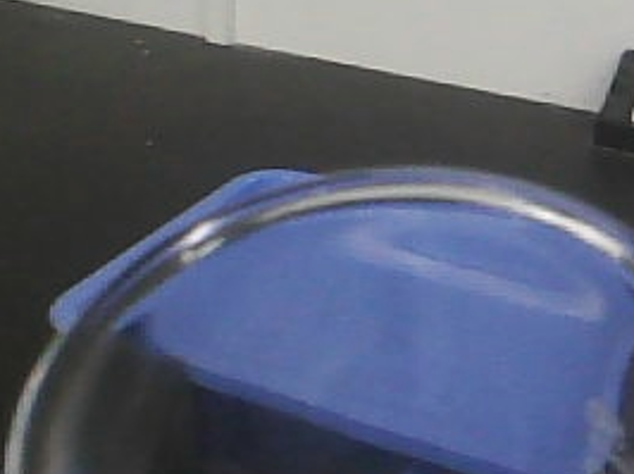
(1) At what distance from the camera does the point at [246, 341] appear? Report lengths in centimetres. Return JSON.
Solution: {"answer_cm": 11.7}
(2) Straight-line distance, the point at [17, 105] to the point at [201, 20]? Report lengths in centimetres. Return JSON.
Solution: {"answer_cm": 28.3}
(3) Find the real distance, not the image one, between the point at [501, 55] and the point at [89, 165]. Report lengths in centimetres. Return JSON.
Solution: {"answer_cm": 41.8}
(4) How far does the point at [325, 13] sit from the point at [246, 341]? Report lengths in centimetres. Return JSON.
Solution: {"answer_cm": 109.8}
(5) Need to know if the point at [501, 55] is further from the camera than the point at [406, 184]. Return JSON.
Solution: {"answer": true}
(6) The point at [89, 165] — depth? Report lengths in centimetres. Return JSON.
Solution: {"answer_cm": 92.8}
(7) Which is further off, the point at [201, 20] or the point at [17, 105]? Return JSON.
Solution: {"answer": "point at [201, 20]"}
